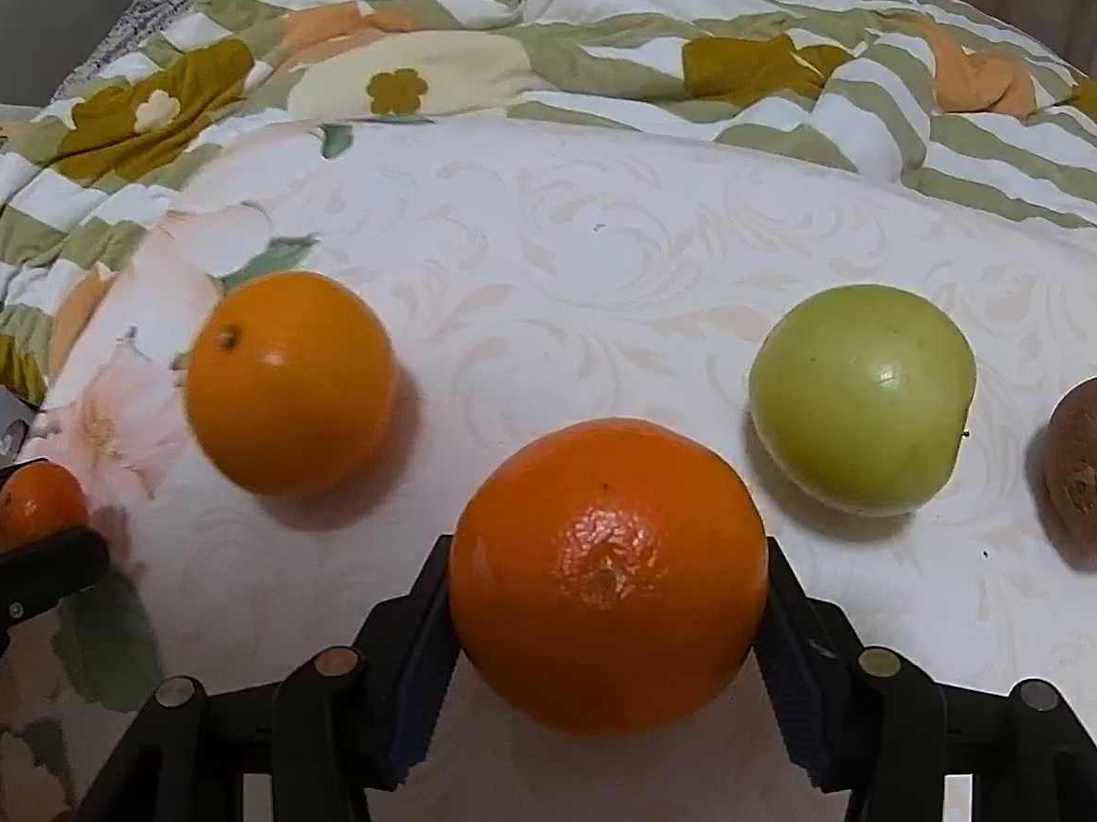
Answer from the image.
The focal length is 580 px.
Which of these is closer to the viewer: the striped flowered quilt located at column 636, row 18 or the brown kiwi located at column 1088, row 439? It's the brown kiwi.
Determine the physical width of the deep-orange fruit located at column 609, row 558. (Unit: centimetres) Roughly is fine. roughly 5 centimetres
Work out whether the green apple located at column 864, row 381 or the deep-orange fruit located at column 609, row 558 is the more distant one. The green apple is further.
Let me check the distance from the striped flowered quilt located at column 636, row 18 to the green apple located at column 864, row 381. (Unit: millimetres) Roughly 653 millimetres in a straight line.
